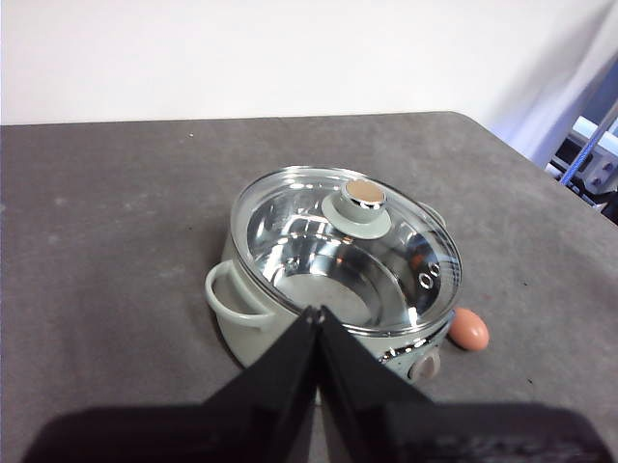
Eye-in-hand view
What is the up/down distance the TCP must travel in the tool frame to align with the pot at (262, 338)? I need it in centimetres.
15.0 centimetres down

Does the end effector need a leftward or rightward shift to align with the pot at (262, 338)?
Left

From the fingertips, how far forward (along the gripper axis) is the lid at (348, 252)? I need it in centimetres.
39.5 centimetres

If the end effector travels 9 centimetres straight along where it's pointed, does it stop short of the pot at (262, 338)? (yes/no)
Yes

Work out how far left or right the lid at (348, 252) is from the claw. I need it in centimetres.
4.1 centimetres right

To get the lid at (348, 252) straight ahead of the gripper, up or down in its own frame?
Down

